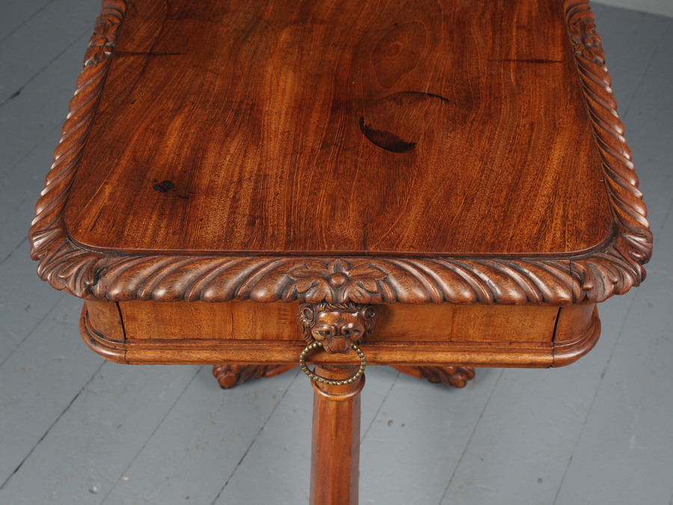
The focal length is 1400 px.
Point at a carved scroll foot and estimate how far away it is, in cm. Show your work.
Location: (441, 374)
Edges: (392, 367), (473, 377)
Apparent span = √((473 − 392)² + (377 − 367)²) = 82 px
Physical span ≈ 10.2 cm
Distance = focal length × physical span ÷ apparent span = 1400 × 10.2 ÷ 82 = 174.1 cm
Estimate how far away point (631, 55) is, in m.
2.276
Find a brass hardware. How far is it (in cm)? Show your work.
Location: (327, 380)
Edges: (299, 363), (363, 369)
Apparent span = √((363 − 299)² + (369 − 363)²) = 64 px
Physical span ≈ 5.9 cm
Distance = focal length × physical span ÷ apparent span = 1400 × 5.9 ÷ 64 = 129.1 cm
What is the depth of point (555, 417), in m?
1.724
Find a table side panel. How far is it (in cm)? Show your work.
Location: (381, 346)
Edges: (82, 331), (594, 335)
Apparent span = √((594 − 82)² + (335 − 331)²) = 512 px
Physical span ≈ 46.2 cm
Distance = focal length × physical span ÷ apparent span = 1400 × 46.2 ÷ 512 = 126.3 cm
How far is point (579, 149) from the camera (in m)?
1.310
